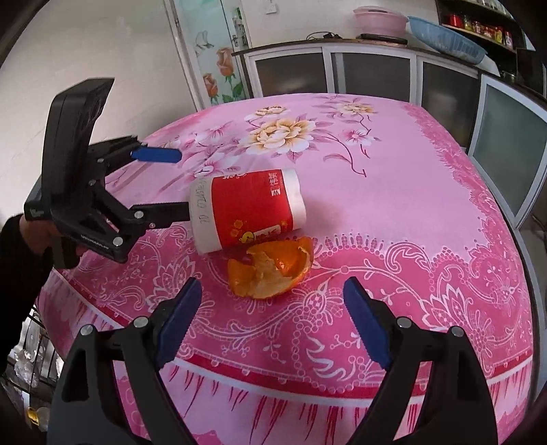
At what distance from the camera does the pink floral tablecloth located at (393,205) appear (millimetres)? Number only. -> 195
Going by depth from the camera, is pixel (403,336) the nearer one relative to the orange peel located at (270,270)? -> Yes
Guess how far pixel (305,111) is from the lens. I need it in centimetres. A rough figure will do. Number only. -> 42
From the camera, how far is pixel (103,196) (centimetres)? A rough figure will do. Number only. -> 12
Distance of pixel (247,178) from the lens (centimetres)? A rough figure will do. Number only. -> 17
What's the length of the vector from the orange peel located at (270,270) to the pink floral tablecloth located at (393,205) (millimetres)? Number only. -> 146
